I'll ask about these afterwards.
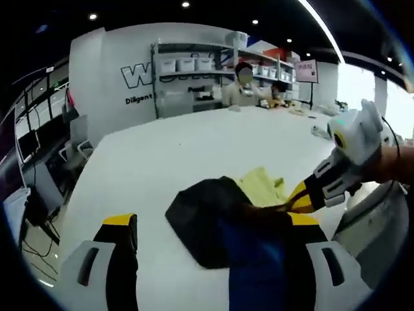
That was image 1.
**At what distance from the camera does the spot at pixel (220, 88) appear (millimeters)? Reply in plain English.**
Roughly 2567 millimetres from the viewpoint.

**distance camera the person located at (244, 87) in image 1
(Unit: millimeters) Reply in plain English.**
It's about 1414 millimetres away.

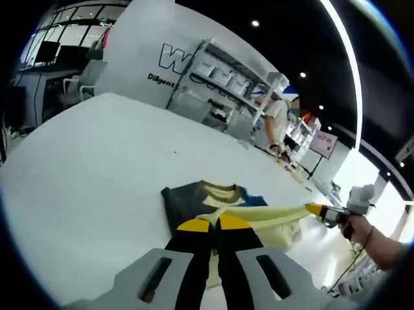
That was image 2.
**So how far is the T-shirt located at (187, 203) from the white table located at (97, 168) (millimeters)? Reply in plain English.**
Approximately 211 millimetres.

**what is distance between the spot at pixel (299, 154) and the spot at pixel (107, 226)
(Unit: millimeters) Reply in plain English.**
Looks like 5229 millimetres.

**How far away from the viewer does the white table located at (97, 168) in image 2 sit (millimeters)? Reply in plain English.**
Looks like 214 millimetres.

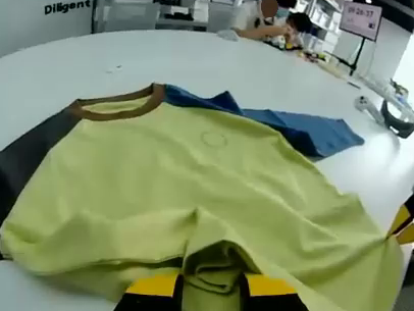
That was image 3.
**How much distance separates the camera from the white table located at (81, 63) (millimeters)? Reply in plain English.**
Looks like 422 millimetres.

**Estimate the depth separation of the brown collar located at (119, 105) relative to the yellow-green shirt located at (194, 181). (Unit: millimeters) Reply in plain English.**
80 millimetres, approximately.

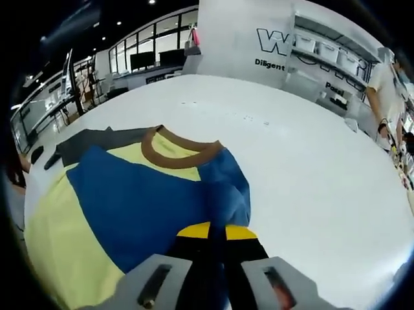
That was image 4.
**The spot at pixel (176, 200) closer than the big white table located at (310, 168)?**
Yes

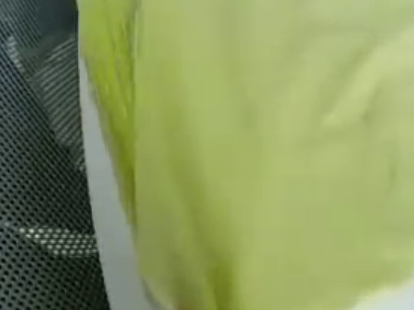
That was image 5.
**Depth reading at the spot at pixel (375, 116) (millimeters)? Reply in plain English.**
Close to 129 millimetres.

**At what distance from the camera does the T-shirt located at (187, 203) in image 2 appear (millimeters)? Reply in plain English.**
Its depth is about 272 millimetres.

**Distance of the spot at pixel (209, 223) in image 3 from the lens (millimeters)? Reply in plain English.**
Its depth is about 137 millimetres.

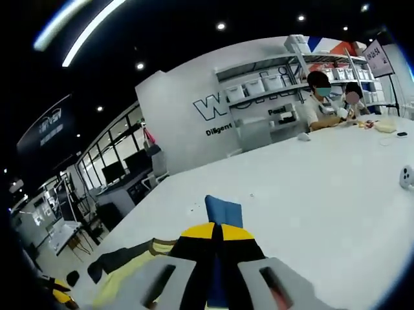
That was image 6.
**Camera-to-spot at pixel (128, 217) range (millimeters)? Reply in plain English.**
The camera is 604 millimetres from the spot at pixel (128, 217).

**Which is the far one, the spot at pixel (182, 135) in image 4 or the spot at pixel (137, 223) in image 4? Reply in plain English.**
I'd go with the spot at pixel (182, 135) in image 4.

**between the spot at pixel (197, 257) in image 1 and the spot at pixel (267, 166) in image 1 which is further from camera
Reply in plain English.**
The spot at pixel (267, 166) in image 1, it's more distant.

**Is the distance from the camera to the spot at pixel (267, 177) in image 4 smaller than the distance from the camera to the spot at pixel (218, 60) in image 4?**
Yes

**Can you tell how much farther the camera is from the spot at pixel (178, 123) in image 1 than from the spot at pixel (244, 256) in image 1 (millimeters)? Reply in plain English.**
Roughly 702 millimetres.

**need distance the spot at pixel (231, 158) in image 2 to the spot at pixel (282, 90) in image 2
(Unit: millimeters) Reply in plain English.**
~2735 millimetres

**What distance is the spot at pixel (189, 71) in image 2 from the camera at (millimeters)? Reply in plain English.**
1701 millimetres or so.

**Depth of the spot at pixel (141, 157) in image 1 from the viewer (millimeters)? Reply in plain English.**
It's roughly 486 millimetres from the lens.

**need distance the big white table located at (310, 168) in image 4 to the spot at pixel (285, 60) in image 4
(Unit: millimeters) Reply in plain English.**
It comes to 2423 millimetres.

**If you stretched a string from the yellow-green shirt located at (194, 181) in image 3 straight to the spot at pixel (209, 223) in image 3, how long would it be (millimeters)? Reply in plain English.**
Close to 67 millimetres.

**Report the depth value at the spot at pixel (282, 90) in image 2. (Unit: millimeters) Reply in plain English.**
It's roughly 2486 millimetres from the lens.

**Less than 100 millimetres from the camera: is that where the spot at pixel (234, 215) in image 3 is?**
No

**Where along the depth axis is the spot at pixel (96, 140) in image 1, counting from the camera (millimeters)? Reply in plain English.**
The spot at pixel (96, 140) in image 1 sits about 1947 millimetres away.

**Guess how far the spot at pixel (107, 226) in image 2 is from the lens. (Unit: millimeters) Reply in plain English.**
Roughly 140 millimetres from the viewpoint.

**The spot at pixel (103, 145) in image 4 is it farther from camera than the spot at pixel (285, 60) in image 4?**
No

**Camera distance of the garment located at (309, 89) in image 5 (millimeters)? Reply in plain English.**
138 millimetres.

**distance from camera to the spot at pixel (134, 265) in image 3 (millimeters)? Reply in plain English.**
Its depth is about 117 millimetres.

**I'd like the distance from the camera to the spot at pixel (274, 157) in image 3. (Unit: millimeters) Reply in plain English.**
I'd say 256 millimetres.

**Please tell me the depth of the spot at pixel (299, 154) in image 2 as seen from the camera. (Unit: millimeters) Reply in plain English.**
Close to 4156 millimetres.

